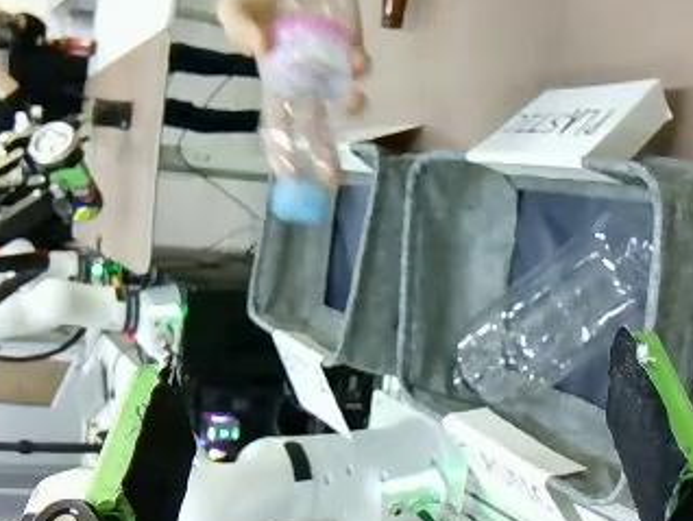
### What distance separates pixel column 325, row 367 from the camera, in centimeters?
approximately 78.8 cm

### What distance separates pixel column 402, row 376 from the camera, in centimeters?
approximately 70.0 cm

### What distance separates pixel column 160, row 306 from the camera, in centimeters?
approximately 195.1 cm

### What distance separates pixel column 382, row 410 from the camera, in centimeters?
approximately 110.8 cm

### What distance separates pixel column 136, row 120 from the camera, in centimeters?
approximately 196.6 cm

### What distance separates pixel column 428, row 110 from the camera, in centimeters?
approximately 83.3 cm

